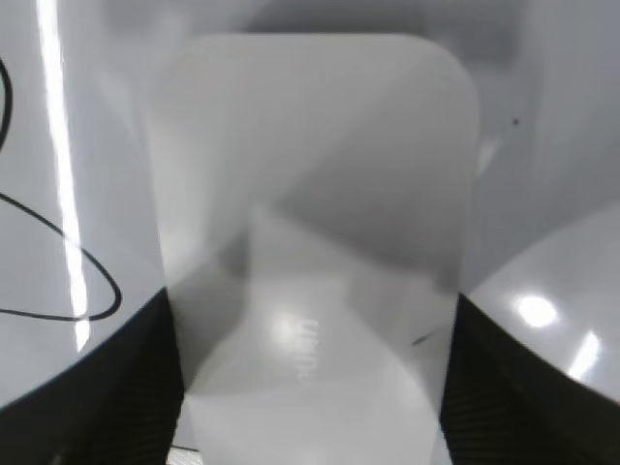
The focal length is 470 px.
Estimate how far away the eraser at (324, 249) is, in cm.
9.6
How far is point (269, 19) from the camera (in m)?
0.10
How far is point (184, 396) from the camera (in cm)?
10.9
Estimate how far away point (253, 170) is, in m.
0.09
